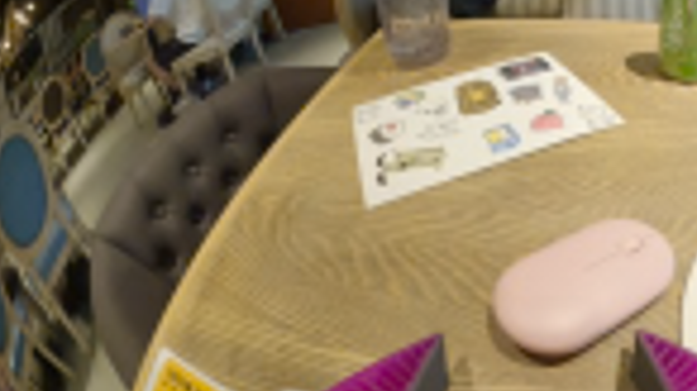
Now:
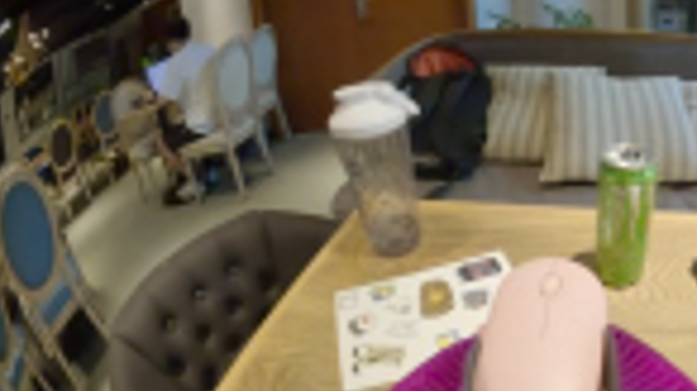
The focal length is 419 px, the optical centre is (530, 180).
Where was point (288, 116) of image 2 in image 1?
[282, 18]
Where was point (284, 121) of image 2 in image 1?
[278, 23]
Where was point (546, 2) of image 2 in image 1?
out of view
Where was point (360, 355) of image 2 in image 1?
[386, 163]
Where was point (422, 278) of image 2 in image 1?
[457, 82]
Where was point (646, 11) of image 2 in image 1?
out of view
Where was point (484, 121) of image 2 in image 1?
out of view
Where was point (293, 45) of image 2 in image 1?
out of view
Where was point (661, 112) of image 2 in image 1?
out of view
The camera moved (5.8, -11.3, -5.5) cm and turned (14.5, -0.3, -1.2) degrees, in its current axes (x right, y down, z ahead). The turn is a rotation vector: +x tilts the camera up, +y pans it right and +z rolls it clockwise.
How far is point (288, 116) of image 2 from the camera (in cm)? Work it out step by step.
Same point in image 1: (282, 18)
Lens distortion: too large to triangulate
Depth ~ 337.8 cm
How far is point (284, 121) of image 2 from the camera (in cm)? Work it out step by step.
Same point in image 1: (278, 23)
Lens distortion: too large to triangulate
Depth ~ 326.4 cm
